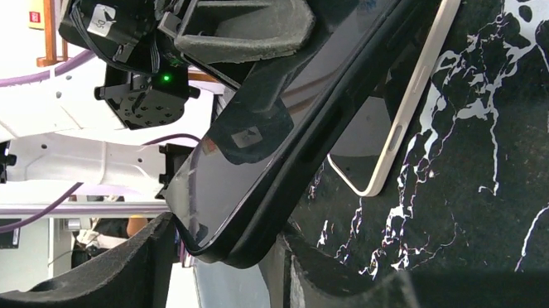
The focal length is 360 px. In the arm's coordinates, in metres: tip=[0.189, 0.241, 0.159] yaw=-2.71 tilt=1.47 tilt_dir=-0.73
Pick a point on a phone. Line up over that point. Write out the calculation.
Phone: at (243, 175)
Spot straight below the gripper: (487, 228)
Error right in the image ~ 0.021 m, after correcting for the viewing angle (in raw pixels, the point is left of the landing spot)
Error up in the image ~ 0.014 m
Image right, in the arm's axes = (cos(yaw), sin(yaw)) = (cos(-2.71), sin(-2.71)) = (-0.908, -0.418)
Image up, in the arm's axes = (-sin(yaw), cos(yaw)) = (0.418, -0.908)
Move = error right * image right + error up * image up = 0.021 * (-0.908, -0.418) + 0.014 * (0.418, -0.908) = (-0.013, -0.021) m
New position = tip + move = (0.189, 0.241) + (-0.013, -0.021) = (0.176, 0.220) m
Distance to move = sqrt((-0.013)**2 + (-0.021)**2) = 0.025 m
Lined up before moving (within 0.02 m)? 0.025 >= 0.02, so no
